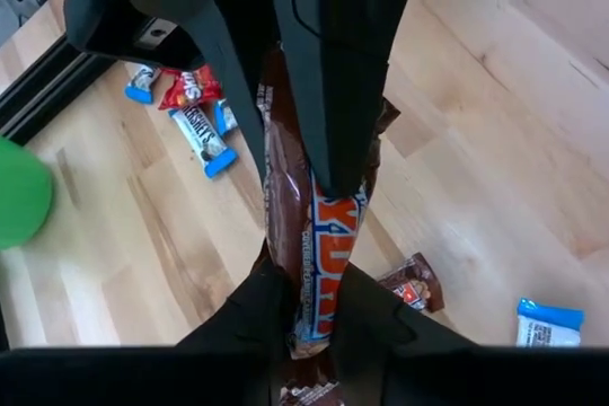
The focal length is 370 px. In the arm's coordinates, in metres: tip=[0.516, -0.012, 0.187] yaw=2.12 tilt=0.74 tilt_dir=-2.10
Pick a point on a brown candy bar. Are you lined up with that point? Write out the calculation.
Brown candy bar: at (412, 281)
Where the gripper would land, going straight down: (385, 296)
Offset right in the picture ~ 0.021 m
Offset up in the picture ~ 0.009 m
Picture right, in the arm's axes = (cos(yaw), sin(yaw)) = (cos(2.12), sin(2.12)) = (-0.522, 0.853)
Picture up, in the arm's axes = (-sin(yaw), cos(yaw)) = (-0.853, -0.522)
Move = offset right * picture right + offset up * picture up = 0.021 * (-0.522, 0.853) + 0.009 * (-0.853, -0.522) = (-0.019, 0.013) m
Target = tip + move = (0.516, -0.012) + (-0.019, 0.013) = (0.497, 0.001) m
Distance to move = sqrt((-0.019)**2 + 0.013**2) = 0.023 m
Lined up (within 0.02 m)? 0.023 >= 0.02, so no
